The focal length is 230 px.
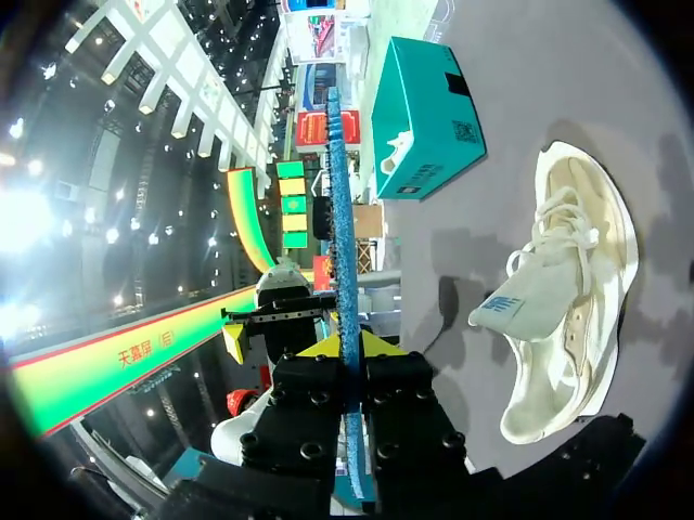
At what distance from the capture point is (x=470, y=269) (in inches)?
16.20

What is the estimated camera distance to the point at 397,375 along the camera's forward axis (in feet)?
0.223

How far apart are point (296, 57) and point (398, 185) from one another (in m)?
7.878

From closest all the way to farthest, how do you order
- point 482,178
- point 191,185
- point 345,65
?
1. point 482,178
2. point 191,185
3. point 345,65

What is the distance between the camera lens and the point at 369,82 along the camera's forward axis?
14.413ft

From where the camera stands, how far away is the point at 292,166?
7.245 metres

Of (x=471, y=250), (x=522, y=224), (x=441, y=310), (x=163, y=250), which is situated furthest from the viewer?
(x=163, y=250)

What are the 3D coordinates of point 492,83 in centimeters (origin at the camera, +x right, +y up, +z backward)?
(23.3, 27.3, -25.2)

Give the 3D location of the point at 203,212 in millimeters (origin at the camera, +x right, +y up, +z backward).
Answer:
(-4336, 1056, -5664)

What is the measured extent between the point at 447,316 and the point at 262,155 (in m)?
8.517

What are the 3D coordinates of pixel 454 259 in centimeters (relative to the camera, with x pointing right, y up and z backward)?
(23.0, -2.3, -47.9)

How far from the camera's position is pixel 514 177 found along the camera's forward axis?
264mm

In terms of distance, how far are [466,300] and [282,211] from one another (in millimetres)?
7547

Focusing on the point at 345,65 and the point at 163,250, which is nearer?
the point at 163,250

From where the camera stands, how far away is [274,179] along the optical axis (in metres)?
7.462

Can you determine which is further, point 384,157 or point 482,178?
point 384,157

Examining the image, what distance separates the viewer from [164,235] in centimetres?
424.8

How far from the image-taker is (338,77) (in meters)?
6.078

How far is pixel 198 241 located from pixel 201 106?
3.903 metres

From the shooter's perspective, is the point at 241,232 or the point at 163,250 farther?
the point at 241,232

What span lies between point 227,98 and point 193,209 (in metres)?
3.829

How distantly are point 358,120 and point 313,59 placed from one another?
105.22 inches

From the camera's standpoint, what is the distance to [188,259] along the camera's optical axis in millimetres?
5127
